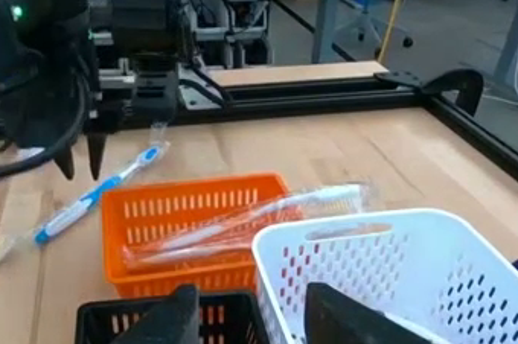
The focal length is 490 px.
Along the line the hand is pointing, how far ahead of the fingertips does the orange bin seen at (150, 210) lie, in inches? 11.8 in from the fingertips.
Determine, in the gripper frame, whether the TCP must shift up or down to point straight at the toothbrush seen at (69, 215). Move the gripper down.
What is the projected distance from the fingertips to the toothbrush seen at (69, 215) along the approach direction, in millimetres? 337 mm from the fingertips.
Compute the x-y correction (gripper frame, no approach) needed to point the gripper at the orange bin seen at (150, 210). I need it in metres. Go 0.056 m left and 0.086 m down.
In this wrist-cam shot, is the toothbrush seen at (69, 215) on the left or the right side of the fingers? Going by the photo, left.
